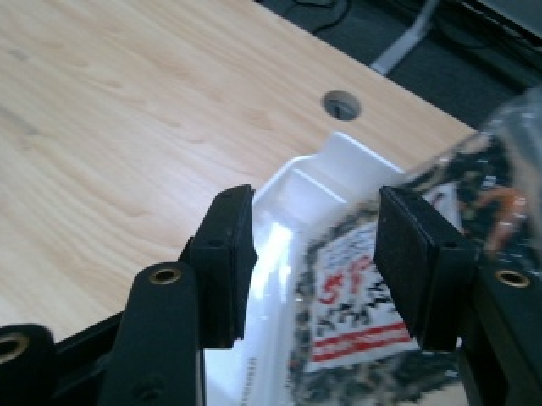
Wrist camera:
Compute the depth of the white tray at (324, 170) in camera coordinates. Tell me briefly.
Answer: The camera is 33.4 cm from the white tray at (324, 170).
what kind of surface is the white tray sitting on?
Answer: a light wood-look table
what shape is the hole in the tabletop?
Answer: the hole is round.
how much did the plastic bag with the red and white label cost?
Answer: i can't tell what it cost from the photo.
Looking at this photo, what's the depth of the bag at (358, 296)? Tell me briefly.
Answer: About 23.1 cm from the camera.
